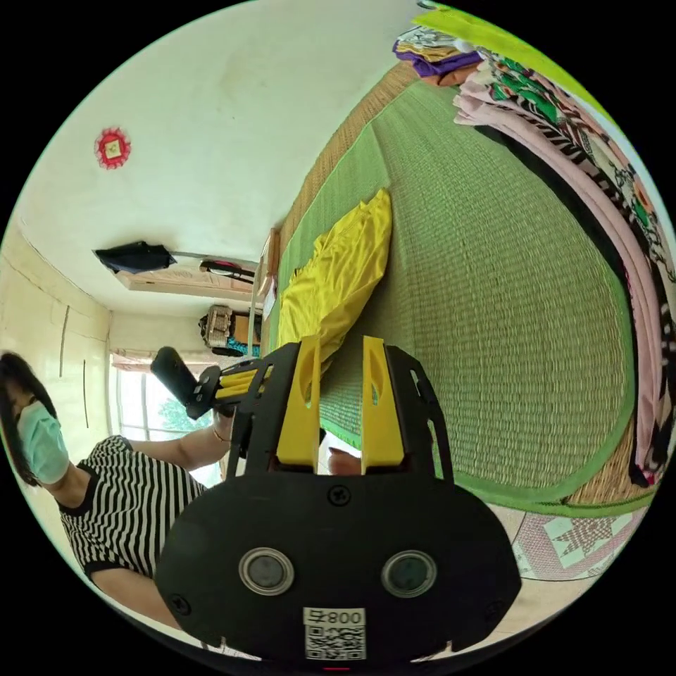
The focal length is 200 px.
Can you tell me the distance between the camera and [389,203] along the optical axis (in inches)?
10.21

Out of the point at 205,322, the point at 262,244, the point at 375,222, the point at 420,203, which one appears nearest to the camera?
the point at 420,203

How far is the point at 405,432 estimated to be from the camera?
0.221 ft

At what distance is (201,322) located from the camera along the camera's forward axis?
2396 mm

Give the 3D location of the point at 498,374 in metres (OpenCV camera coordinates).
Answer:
(0.132, 0.025, 0.134)

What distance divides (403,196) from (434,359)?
24.0 centimetres

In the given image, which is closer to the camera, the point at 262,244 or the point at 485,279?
the point at 485,279

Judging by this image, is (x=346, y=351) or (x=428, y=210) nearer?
(x=428, y=210)

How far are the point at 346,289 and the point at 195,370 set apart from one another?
3252mm

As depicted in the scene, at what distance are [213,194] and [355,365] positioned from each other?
1143mm

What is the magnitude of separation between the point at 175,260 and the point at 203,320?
1451mm

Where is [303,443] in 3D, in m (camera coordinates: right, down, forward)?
(-0.014, 0.035, 0.064)

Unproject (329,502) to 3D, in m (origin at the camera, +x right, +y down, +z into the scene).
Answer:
(-0.003, 0.042, 0.043)

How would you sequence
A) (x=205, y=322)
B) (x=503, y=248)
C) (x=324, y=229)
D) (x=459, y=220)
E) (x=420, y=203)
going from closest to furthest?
(x=503, y=248)
(x=459, y=220)
(x=420, y=203)
(x=324, y=229)
(x=205, y=322)

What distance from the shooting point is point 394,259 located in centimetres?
25.3

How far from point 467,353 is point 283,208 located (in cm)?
116.4

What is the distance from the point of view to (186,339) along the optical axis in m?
2.590

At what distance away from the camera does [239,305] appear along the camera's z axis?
2.375 m

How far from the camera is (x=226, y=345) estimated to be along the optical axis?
2486 mm

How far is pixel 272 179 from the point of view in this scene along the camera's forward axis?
0.718 meters

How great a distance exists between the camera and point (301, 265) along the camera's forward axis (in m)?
0.658

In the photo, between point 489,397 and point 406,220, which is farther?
point 406,220

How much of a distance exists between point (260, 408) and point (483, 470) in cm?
18.7
